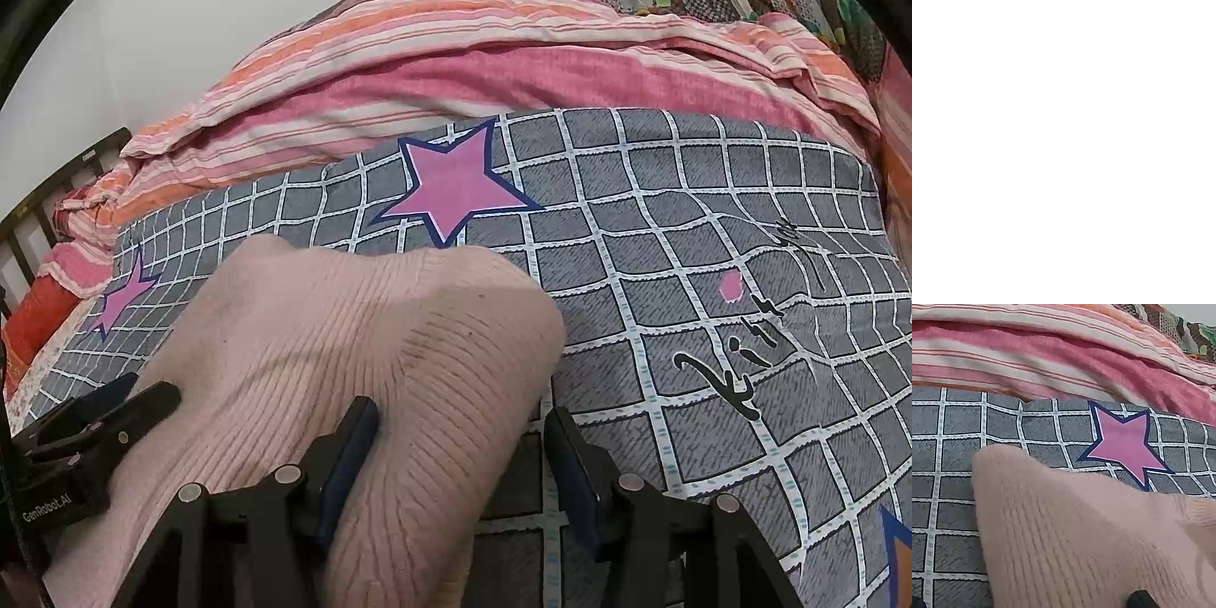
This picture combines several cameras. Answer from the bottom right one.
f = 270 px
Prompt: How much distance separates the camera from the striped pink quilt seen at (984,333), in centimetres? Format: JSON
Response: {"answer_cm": 28.7}

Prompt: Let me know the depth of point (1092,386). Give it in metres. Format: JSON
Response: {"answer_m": 0.331}

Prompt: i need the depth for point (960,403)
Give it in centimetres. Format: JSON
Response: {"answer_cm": 26.8}

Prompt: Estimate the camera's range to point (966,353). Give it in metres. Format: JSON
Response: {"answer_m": 0.283}

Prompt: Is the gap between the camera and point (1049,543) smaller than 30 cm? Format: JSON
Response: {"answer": true}

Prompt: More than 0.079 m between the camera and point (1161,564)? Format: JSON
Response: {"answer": true}

